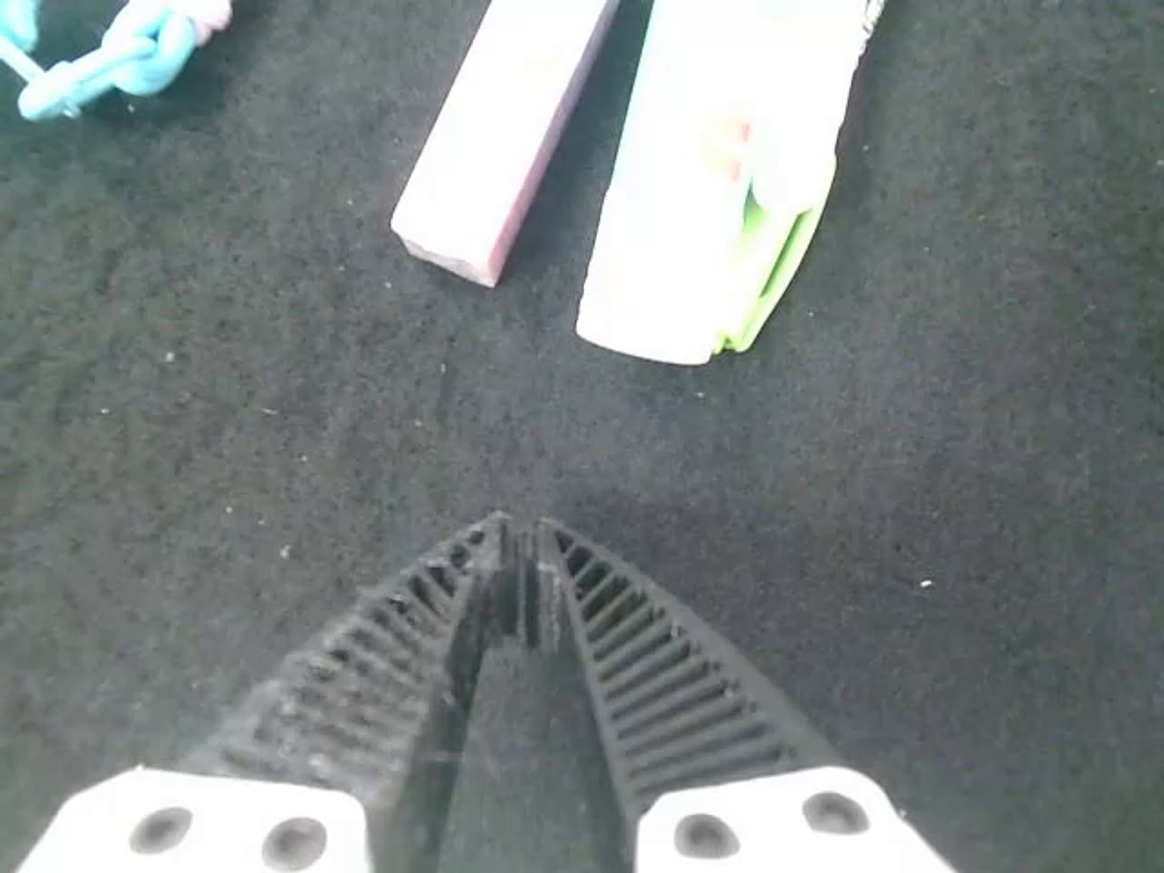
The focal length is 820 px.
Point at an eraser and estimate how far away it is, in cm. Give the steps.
Position in the image: (501, 148)
Edge pixels: (447, 98), (555, 146)
Span in pixels = √((555 - 447)² + (146 - 98)²) = 118 px
Actual span ≈ 2.0 cm
Distance from the camera = focal length × actual span / span in pixels = 820 × 2.0 / 118 = 13.9 cm
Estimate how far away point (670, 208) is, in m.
0.13
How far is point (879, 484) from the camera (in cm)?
14.4
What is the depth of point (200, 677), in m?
0.14
